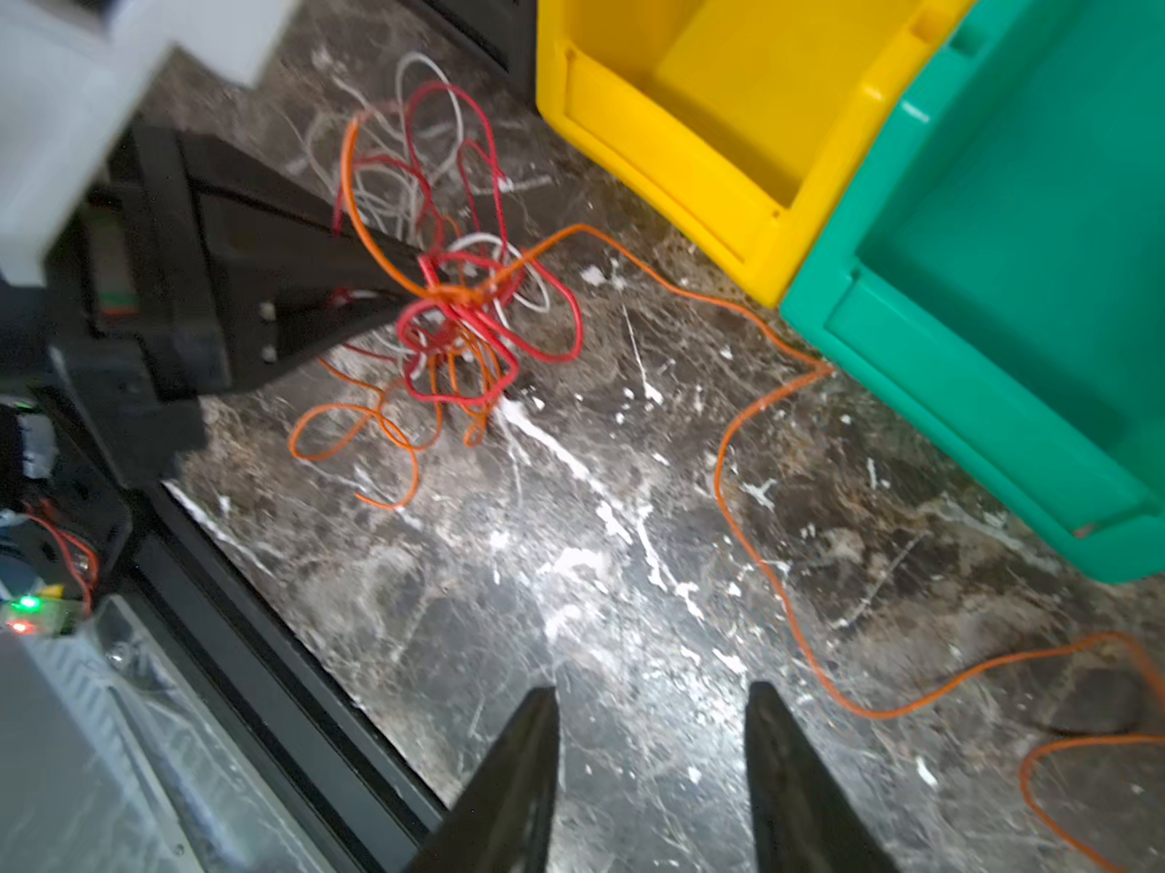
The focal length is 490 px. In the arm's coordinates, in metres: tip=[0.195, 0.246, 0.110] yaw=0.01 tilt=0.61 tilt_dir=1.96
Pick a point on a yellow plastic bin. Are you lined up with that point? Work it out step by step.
Yellow plastic bin: pixel (727, 101)
Spot straight below the gripper: (716, 599)
Gap right in the picture ≈ 0.007 m
Gap up in the picture ≈ 0.187 m
Picture right, in the arm's axes = (cos(yaw), sin(yaw)) = (cos(0.01), sin(0.01)) = (1.000, 0.010)
Picture up, in the arm's axes = (-sin(yaw), cos(yaw)) = (-0.010, 1.000)
Move = gap right · picture right + gap up · picture up = 0.007 · (1.000, 0.010) + 0.187 · (-0.010, 1.000) = (0.005, 0.187) m
Goal = tip + move = (0.195, 0.246) + (0.005, 0.187) = (0.200, 0.433) m
Length of the move = √(0.005² + 0.187²) = 0.187 m
Lined up (within 0.02 m)? 0.187 ≥ 0.02, so no
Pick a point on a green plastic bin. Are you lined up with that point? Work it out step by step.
Green plastic bin: pixel (1076, 274)
Spot straight below the gripper: (716, 599)
Gap right in the picture ≈ 0.124 m
Gap up in the picture ≈ 0.108 m
Picture right, in the arm's axes = (cos(yaw), sin(yaw)) = (cos(0.01), sin(0.01)) = (1.000, 0.010)
Picture up, in the arm's axes = (-sin(yaw), cos(yaw)) = (-0.010, 1.000)
Move = gap right · picture right + gap up · picture up = 0.124 · (1.000, 0.010) + 0.108 · (-0.010, 1.000) = (0.123, 0.109) m
Goal = tip + move = (0.195, 0.246) + (0.123, 0.109) = (0.318, 0.355) m
Length of the move = √(0.123² + 0.109²) = 0.164 m
Lined up (within 0.02 m)? 0.164 ≥ 0.02, so no
